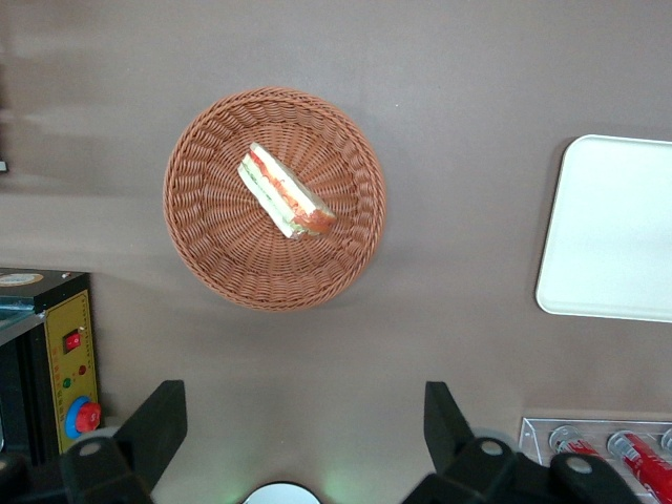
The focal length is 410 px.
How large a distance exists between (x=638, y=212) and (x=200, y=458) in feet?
2.61

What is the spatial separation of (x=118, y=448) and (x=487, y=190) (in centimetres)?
57.0

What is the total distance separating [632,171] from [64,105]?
80.1 centimetres

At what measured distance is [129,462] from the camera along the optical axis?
0.364 feet

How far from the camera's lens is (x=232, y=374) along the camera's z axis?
0.65 m

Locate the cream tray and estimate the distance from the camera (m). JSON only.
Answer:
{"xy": [620, 225], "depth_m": 0.597}

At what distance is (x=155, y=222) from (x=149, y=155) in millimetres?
94

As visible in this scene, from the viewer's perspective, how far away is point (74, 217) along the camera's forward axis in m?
0.59

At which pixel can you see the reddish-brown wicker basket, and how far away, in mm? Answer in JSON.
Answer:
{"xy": [211, 236], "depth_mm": 587}

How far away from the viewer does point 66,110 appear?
0.56 meters

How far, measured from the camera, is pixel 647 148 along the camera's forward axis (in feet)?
1.87

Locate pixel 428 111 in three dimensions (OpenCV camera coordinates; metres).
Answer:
(0.124, -0.201, 0.561)

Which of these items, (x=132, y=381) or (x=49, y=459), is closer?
(x=49, y=459)

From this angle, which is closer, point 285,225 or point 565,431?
point 285,225

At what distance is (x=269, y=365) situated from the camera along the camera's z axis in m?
0.65

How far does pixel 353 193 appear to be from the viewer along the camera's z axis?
573mm

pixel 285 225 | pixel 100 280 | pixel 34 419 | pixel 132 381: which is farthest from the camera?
pixel 132 381

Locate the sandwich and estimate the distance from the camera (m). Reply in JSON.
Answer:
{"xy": [286, 191], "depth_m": 0.483}

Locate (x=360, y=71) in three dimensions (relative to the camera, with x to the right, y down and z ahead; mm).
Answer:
(29, -251, 548)

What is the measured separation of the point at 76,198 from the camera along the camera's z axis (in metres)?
0.58
